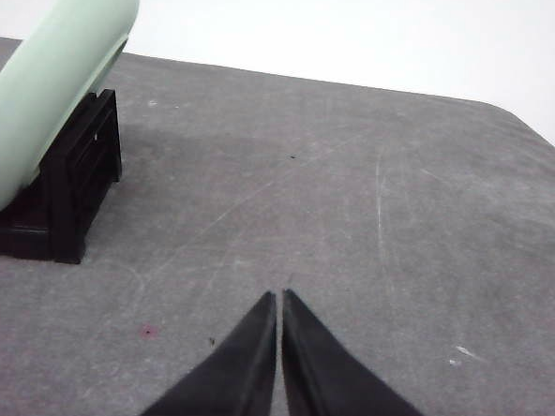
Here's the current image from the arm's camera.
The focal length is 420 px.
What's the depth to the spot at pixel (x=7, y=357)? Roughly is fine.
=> The distance between the lens and the spot at pixel (x=7, y=357) is 9 inches.
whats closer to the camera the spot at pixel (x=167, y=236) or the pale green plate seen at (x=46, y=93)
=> Looking at the spot at pixel (x=167, y=236) and the pale green plate seen at (x=46, y=93), the camera sits closer to the pale green plate seen at (x=46, y=93).
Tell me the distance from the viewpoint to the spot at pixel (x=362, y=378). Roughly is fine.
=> The distance from the camera to the spot at pixel (x=362, y=378) comes out to 3 inches.
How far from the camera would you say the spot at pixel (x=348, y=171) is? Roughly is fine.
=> The camera sees the spot at pixel (x=348, y=171) at a depth of 17 inches.
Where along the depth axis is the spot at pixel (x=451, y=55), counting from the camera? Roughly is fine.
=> In camera coordinates, the spot at pixel (x=451, y=55) has a depth of 26 inches.
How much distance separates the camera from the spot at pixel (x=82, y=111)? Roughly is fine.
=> Looking through the camera, the spot at pixel (x=82, y=111) is about 11 inches away.
